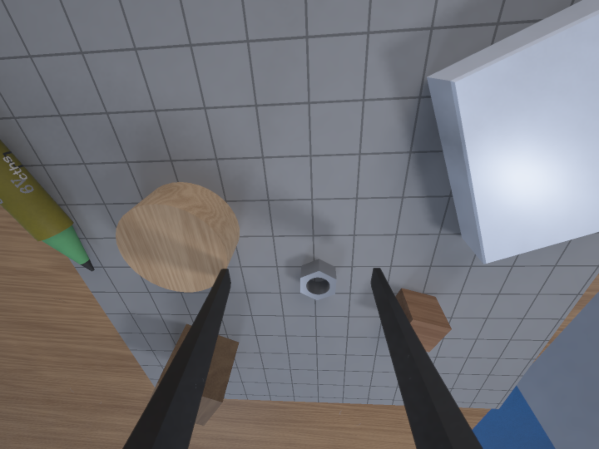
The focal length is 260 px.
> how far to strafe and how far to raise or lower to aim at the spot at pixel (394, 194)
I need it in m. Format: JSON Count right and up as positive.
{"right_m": 0.044, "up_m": 0.031}
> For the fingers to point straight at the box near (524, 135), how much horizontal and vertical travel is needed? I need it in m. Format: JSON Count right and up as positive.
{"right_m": 0.073, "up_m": 0.063}
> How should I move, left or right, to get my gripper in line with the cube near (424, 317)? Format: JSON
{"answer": "right"}
